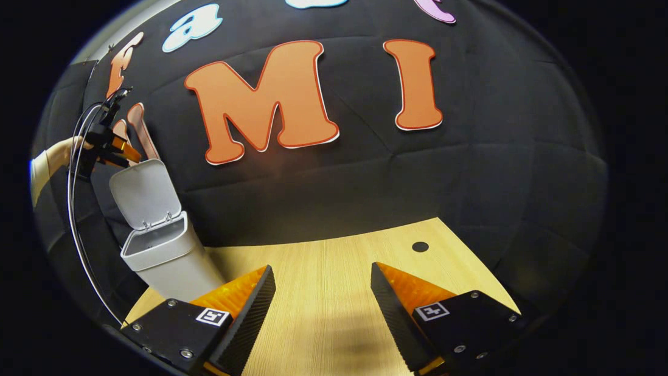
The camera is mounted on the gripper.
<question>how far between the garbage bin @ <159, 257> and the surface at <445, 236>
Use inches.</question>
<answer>32.9 in.</answer>
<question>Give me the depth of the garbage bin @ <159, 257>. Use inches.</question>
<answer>10.6 in.</answer>
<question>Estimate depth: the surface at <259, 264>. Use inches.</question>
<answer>24.1 in.</answer>
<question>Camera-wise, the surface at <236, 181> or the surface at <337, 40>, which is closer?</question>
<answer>The surface at <337, 40>.</answer>
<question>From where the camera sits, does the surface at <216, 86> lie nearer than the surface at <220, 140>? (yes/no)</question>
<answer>Yes.</answer>
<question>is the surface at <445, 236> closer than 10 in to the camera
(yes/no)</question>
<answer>No.</answer>
